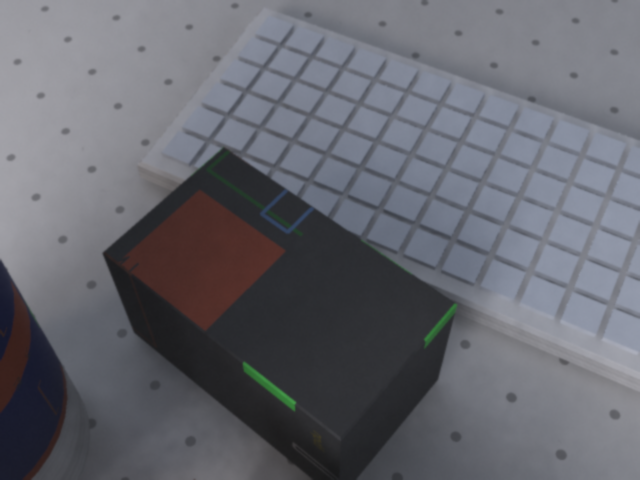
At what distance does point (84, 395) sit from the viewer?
386 mm

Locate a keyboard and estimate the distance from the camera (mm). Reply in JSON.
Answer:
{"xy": [436, 181], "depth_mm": 430}

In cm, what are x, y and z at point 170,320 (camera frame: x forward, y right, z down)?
(34.5, -5.9, 3.2)

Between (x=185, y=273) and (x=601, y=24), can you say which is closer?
(x=185, y=273)

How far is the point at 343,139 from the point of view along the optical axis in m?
0.44

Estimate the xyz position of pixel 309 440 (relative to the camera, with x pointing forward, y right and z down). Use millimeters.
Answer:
(327, -4, 75)

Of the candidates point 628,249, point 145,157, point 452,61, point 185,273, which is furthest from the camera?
point 452,61

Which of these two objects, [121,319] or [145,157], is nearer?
[121,319]

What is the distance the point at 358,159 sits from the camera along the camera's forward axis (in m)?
0.44

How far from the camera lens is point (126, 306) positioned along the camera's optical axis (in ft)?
1.24

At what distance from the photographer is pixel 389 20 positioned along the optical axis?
51.5 centimetres

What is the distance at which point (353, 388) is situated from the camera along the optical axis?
12.28 inches

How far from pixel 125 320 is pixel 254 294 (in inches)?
3.92

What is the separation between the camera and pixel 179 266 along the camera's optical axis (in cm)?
34.0

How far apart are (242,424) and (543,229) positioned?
0.17m

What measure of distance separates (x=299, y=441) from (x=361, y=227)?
0.382 feet

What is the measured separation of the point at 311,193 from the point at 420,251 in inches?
2.40

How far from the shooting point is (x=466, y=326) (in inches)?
15.89
